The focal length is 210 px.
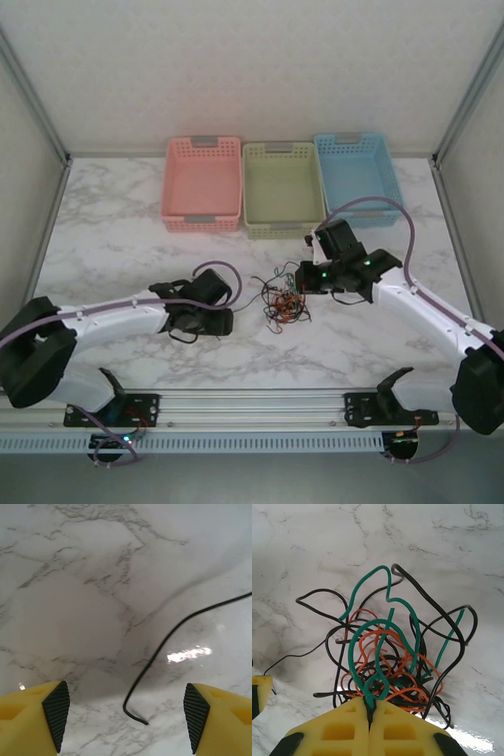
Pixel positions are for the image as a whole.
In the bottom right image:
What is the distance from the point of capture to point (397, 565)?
20.9cm

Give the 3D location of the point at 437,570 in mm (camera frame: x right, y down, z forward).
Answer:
(55, -55, 195)

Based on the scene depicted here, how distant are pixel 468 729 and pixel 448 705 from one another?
0.026 meters

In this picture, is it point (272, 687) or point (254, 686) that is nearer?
point (254, 686)

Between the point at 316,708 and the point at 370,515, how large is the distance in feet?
0.758

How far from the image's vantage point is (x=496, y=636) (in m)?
0.178

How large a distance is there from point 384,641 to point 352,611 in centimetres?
5.0

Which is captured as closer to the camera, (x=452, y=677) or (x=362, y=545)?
(x=452, y=677)

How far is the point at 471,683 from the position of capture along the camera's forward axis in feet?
0.610

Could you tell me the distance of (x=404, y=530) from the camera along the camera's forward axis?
20.6 centimetres

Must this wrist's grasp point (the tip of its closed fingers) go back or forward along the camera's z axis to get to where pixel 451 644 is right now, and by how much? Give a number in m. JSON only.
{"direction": "forward", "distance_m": 0.099}

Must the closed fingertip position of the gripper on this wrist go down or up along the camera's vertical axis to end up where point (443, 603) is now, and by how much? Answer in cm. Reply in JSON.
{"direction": "up", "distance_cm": 6.0}

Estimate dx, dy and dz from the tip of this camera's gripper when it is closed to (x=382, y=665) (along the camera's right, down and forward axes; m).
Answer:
(0.009, 0.000, 0.120)

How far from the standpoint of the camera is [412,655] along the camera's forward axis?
19.0 centimetres

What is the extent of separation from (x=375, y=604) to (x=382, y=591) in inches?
0.66

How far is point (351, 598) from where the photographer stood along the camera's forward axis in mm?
227

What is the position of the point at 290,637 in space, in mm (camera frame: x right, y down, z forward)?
(-114, 11, 265)

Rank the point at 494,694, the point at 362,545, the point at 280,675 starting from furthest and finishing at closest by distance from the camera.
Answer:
the point at 280,675 > the point at 362,545 > the point at 494,694

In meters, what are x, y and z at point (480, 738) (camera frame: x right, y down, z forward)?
(0.090, 0.095, 0.184)

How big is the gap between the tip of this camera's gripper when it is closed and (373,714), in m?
0.019

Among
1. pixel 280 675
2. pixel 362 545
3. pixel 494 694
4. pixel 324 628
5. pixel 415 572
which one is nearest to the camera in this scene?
pixel 494 694

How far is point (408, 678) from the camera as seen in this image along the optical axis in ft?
0.640

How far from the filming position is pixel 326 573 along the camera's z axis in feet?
0.795

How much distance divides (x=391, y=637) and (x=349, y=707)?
133 mm

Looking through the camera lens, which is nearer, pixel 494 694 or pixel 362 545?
pixel 494 694

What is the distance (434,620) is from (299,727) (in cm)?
15.8

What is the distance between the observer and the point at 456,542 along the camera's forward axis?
0.619ft
